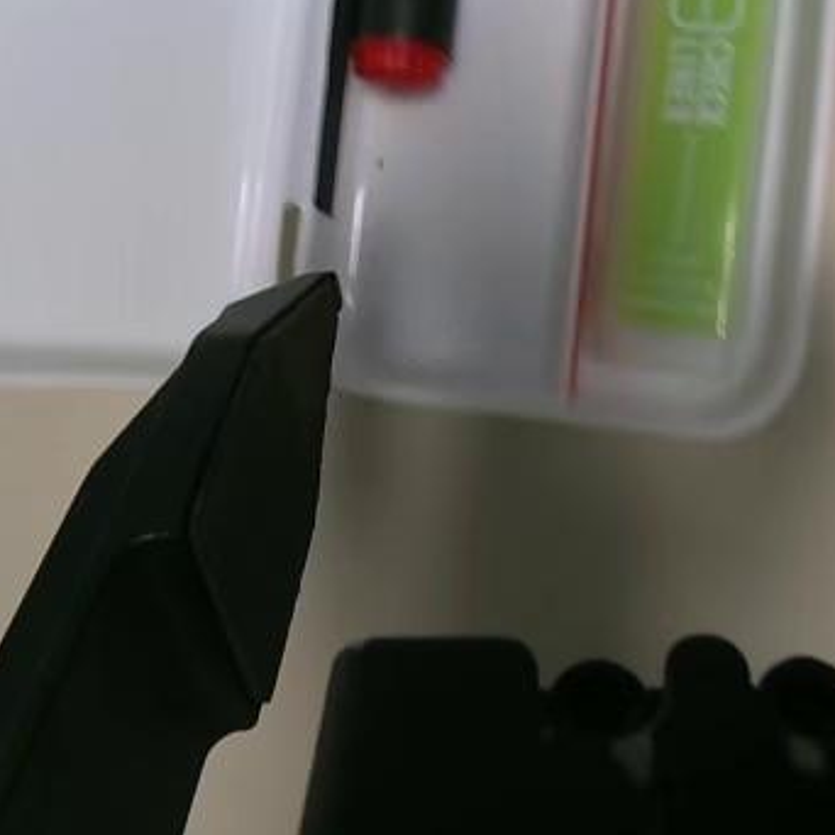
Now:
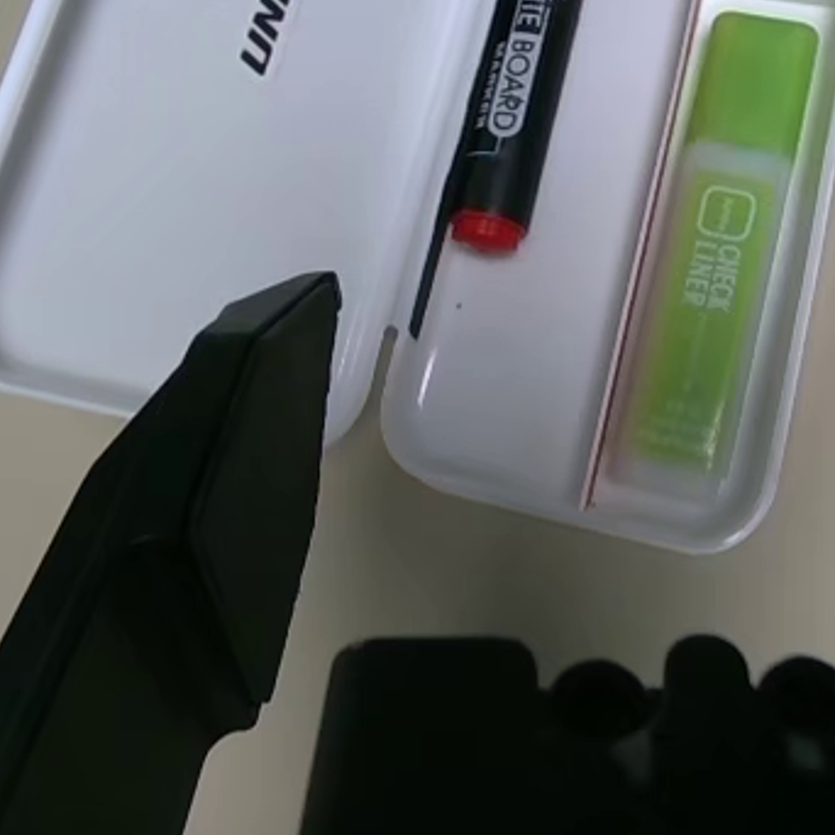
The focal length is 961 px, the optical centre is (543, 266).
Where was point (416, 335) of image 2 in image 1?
[328, 211]
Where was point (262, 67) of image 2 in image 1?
out of view
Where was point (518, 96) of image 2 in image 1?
out of view
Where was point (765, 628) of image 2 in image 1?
[808, 516]
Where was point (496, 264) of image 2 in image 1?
[417, 106]
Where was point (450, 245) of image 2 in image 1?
[354, 86]
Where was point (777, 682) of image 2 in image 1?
on the gripper
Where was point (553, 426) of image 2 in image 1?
[516, 301]
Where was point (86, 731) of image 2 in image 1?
on the gripper
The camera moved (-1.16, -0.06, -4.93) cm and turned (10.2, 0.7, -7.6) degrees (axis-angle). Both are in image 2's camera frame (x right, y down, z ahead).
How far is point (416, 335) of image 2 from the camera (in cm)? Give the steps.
In image 1: (328, 211)
Lens distortion: small
With the camera's turn undone = (328, 211) rotated by (-10.2, -0.7, 7.6) degrees = (313, 353)
Parallax in x = 313 - 416 = -103 px
Pixels from centre = 313 - 543 = -230 px
Depth = (focal length * move right - pixels from centre * move ahead) / parallax = (961 * (-1.16) - (-230) * (-4.93)) / (-103) = (-1114.76 - 1133.9) / (-103) = -2248.66 / (-103) = 21.8 cm
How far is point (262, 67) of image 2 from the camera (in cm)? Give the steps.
In image 1: out of view, so can't triangulate
Depth ≈ 19.8 cm
